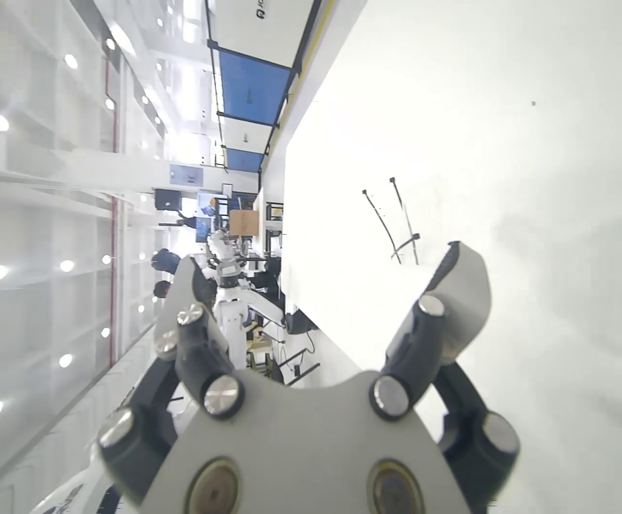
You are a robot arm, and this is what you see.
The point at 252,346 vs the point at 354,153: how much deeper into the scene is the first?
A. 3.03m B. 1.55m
A
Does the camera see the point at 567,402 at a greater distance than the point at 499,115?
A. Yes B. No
B
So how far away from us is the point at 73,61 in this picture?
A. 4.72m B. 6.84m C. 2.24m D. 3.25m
D
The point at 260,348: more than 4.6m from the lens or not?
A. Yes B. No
B
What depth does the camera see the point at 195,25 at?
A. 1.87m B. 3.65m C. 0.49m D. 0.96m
B
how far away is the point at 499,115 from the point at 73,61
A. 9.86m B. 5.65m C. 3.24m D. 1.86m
B
